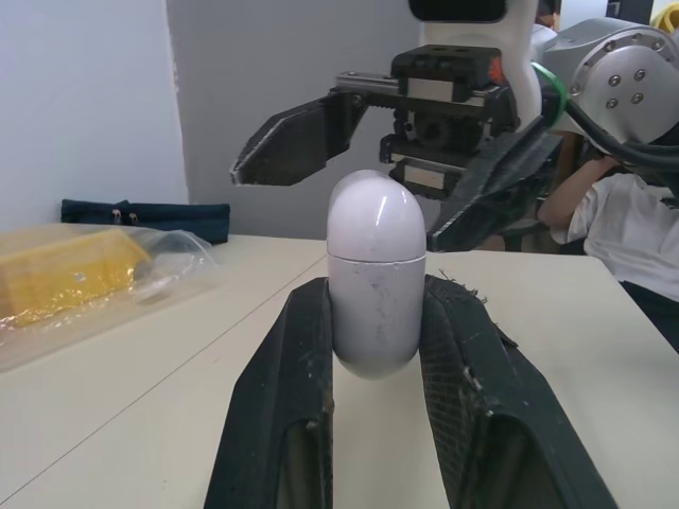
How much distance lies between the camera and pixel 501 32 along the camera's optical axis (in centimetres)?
14.9

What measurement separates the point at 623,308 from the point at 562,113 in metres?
0.31

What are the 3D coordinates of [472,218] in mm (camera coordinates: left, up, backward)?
(-31, 9, -98)

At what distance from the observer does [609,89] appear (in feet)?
0.68

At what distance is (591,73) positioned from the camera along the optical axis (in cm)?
20.5

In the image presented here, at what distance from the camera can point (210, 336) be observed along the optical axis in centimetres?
37.9

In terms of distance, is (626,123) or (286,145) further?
(626,123)

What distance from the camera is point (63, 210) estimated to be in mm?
603

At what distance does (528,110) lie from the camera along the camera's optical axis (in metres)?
0.15

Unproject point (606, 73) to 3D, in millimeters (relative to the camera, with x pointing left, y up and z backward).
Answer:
(-132, 91, -203)

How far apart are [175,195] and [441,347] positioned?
84.5 centimetres

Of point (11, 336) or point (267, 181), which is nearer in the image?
point (267, 181)

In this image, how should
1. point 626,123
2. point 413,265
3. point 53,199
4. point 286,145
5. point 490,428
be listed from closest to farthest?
point 490,428 → point 413,265 → point 286,145 → point 626,123 → point 53,199

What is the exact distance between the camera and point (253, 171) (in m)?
0.14

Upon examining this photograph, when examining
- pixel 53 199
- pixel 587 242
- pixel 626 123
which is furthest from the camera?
pixel 587 242

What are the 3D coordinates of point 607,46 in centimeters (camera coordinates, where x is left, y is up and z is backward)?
(-13.3, 10.5, -20.3)

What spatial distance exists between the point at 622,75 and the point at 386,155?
13.1 cm

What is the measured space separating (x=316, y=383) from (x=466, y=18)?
147 millimetres

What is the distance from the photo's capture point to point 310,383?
0.206 feet

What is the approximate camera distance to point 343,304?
8.4 centimetres

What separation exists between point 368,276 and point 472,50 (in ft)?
0.37

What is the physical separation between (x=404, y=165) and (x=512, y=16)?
6.5 cm

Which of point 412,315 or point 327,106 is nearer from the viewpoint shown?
point 412,315
